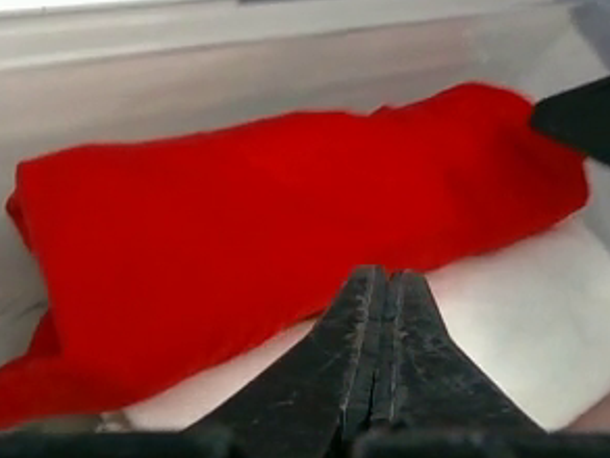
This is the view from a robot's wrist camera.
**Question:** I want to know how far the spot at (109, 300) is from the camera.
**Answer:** 10.1 in

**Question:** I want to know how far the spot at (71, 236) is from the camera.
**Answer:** 10.5 in

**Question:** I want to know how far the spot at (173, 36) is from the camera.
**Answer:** 11.2 in

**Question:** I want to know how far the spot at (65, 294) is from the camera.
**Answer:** 10.0 in

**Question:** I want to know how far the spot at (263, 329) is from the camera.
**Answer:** 11.5 in

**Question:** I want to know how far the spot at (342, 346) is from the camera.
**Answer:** 4.0 in

